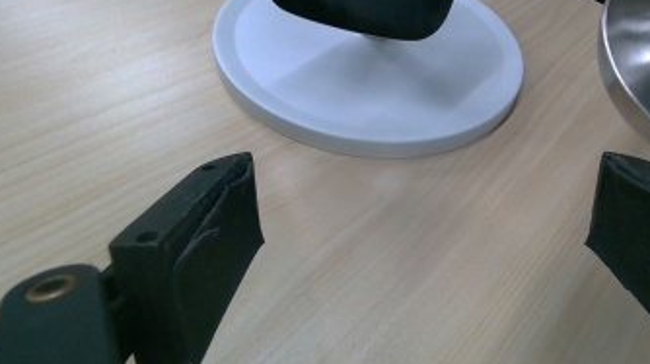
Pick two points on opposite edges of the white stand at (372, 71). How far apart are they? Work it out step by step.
True span ≈ 18.7 cm
Edges: (218, 62), (519, 80)
Span in the image = sqrt((519 - 218)^2 + (80 - 62)^2) = 302 px
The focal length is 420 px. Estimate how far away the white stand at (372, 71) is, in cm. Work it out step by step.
Distance = focal length * true span / span in the image = 420 * 18.7 / 302 = 26.0 cm
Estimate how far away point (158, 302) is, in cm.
6.5
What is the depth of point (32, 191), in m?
0.189
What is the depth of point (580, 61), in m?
0.320
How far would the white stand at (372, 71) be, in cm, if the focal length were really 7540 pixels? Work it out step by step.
Distance = focal length * true span / span in the image = 7540 * 18.7 / 302 = 466.9 cm
